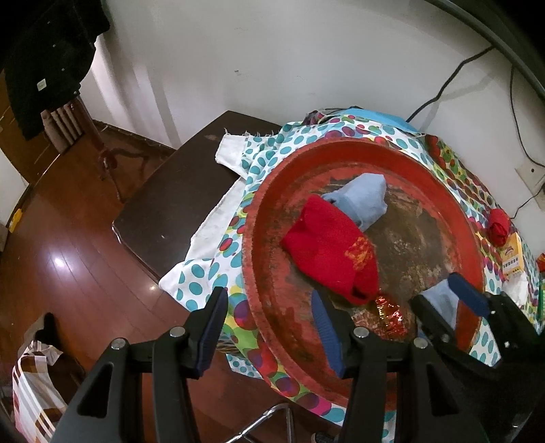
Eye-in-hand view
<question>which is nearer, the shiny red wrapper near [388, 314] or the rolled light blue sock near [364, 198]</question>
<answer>the shiny red wrapper</answer>
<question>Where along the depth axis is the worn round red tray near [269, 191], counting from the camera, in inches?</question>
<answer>approximately 8.3 inches</answer>
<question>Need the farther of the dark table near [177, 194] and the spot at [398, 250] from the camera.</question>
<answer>the dark table near [177, 194]</answer>
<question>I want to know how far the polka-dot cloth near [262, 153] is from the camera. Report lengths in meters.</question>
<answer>approximately 0.441 meters</answer>
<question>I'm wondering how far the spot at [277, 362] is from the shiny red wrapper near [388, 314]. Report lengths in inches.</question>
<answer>approximately 4.6 inches</answer>
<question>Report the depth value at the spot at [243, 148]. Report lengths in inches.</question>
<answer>approximately 18.8 inches</answer>
